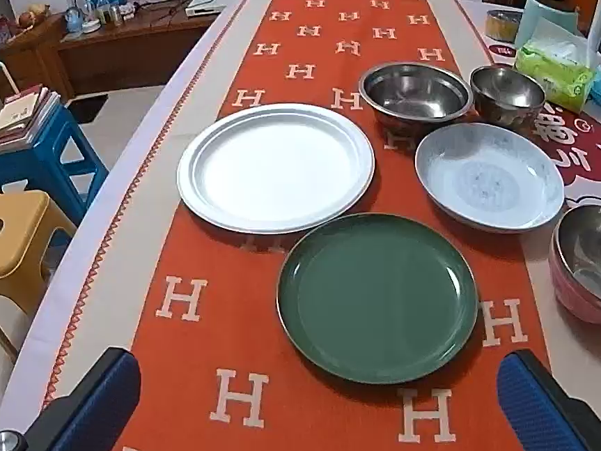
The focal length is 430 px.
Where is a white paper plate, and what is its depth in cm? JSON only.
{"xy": [268, 169], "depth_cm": 50.1}
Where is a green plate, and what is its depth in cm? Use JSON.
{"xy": [377, 298], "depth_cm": 37.6}
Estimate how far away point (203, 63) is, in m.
0.706
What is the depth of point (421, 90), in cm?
57.3
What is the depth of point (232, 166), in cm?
50.7
